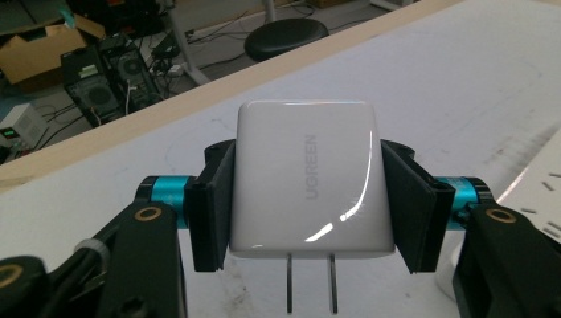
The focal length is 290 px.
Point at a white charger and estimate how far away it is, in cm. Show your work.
Position in the image: (310, 208)
Endpoints: (233, 206), (388, 206)
Size in pixels = 388 - 233 = 155 px
Physical size ≈ 4.9 cm
Distance = focal length * physical size / size in pixels = 290 * 4.9 / 155 = 9.2 cm
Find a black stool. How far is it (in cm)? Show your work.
Position in the image: (285, 35)
Endpoints: (245, 49), (319, 21)
Size in pixels = sqrt((319 - 245)^2 + (49 - 21)^2) = 79 px
Physical size ≈ 30.2 cm
Distance = focal length * physical size / size in pixels = 290 * 30.2 / 79 = 110.9 cm
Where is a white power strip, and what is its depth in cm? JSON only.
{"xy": [531, 196], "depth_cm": 18.5}
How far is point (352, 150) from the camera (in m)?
0.097
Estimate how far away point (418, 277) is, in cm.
18.7
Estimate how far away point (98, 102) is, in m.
1.250
